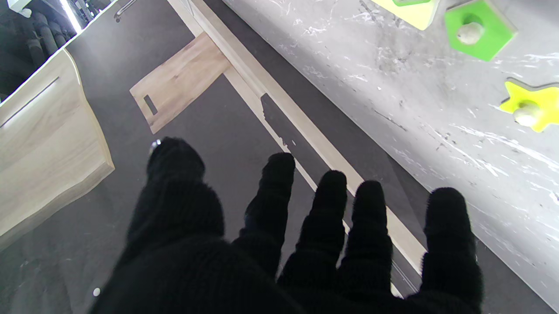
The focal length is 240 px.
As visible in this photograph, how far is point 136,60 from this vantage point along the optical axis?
0.739 metres

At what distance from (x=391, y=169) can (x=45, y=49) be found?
2.944 metres

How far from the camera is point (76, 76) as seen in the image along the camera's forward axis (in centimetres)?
73.7

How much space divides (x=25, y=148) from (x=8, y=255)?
0.293 metres

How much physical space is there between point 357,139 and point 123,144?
602 mm

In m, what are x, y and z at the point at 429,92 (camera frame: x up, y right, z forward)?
(0.059, 0.142, 0.229)

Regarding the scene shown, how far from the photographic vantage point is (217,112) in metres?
0.646

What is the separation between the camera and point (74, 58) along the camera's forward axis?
787 millimetres

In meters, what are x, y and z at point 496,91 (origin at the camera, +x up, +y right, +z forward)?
(0.044, 0.152, 0.166)

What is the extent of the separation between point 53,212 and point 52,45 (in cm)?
238.5

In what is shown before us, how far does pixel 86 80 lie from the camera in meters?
0.745

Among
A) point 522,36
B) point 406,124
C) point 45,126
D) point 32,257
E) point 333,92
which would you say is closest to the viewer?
point 522,36

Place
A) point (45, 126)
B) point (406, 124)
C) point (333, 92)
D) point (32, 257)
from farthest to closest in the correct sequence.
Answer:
point (45, 126) → point (32, 257) → point (333, 92) → point (406, 124)

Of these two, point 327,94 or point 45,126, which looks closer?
point 327,94

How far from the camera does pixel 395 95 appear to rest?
0.928 feet

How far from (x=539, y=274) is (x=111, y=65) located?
107.3 centimetres

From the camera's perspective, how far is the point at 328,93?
0.475 metres

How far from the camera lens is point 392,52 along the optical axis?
0.231 m

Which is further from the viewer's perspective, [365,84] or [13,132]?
[13,132]

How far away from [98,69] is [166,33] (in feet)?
0.798

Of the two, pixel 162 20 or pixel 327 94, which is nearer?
pixel 327 94

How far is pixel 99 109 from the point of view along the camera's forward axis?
0.689 metres

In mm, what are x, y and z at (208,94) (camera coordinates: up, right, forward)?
(168, -205, 670)
